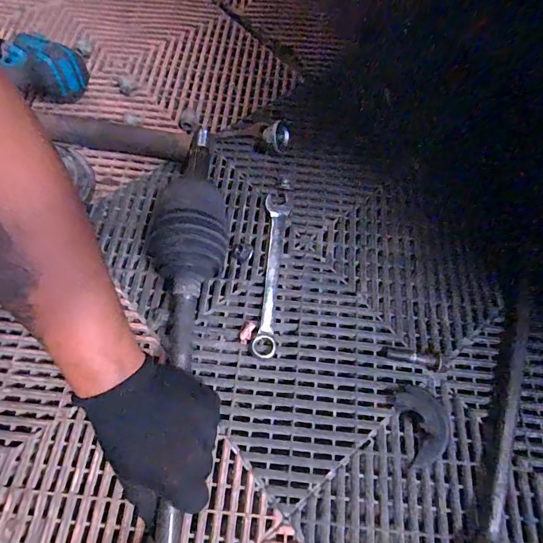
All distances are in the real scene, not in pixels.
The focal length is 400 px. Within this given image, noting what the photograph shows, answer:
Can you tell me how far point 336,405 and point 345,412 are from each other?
0.035 feet

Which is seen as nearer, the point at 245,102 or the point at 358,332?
the point at 358,332

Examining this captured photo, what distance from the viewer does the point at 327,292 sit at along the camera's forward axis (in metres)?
0.449

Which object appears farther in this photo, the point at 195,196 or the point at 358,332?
the point at 195,196

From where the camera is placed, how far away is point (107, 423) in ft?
1.019

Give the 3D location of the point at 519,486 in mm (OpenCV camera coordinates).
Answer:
(230, 200, 372)

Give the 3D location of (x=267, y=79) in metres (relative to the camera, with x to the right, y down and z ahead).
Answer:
(-0.006, -0.286, 0.595)

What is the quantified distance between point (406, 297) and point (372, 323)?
0.181 feet

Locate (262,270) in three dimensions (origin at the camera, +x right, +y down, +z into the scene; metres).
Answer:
(-0.010, -0.002, 0.461)

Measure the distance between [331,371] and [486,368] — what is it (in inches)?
6.49

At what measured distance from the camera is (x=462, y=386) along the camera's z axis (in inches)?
16.30

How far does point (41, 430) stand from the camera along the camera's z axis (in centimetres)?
37.8

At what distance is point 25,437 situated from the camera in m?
0.375

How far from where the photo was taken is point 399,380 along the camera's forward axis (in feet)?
1.350

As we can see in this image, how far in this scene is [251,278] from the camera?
455 millimetres

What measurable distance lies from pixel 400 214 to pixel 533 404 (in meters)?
0.250

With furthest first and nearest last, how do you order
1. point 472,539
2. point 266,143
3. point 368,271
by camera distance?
point 266,143
point 368,271
point 472,539

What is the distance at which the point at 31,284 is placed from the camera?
243 millimetres

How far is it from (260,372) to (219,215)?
199 millimetres

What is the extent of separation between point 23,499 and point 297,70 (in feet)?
2.018

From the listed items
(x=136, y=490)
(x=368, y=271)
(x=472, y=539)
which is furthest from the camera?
(x=368, y=271)

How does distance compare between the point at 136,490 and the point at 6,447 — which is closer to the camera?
the point at 136,490

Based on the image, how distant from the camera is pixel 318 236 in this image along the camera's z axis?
0.481m
